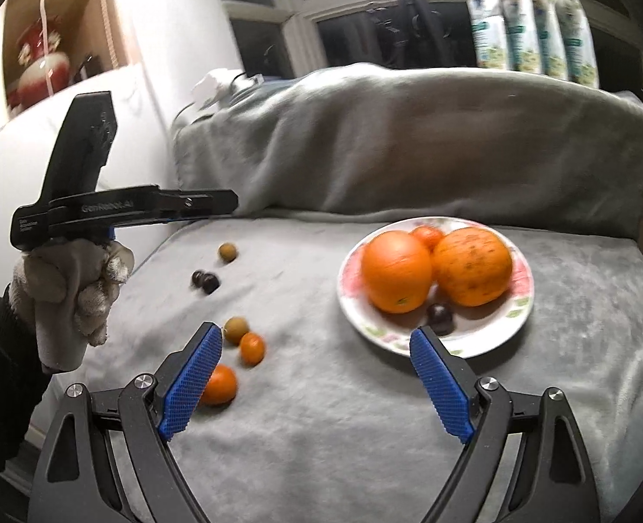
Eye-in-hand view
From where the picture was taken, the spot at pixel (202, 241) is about 44 centimeters away.
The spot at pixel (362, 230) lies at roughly 35 centimeters from the camera.
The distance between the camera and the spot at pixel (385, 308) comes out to 21 centimeters.
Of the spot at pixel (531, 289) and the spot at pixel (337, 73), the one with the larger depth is the spot at pixel (337, 73).
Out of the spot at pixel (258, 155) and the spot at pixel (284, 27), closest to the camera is the spot at pixel (258, 155).
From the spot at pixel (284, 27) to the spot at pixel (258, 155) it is 87 centimeters.
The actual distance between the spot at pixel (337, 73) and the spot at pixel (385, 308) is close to 29 centimeters.
